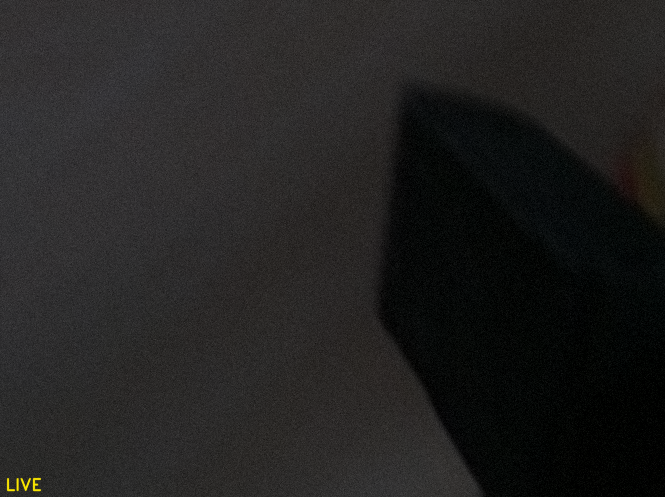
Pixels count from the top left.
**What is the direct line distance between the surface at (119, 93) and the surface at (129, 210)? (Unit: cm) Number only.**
2.8

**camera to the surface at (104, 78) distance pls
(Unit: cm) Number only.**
22.1

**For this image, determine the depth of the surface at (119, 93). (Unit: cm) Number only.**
22.0

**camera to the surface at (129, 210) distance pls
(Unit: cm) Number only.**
20.8

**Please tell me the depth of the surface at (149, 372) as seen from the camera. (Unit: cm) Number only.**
19.2

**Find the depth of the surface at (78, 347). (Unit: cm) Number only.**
19.0

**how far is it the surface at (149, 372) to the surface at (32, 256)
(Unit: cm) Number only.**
3.0

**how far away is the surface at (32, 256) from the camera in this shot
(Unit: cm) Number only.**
19.6

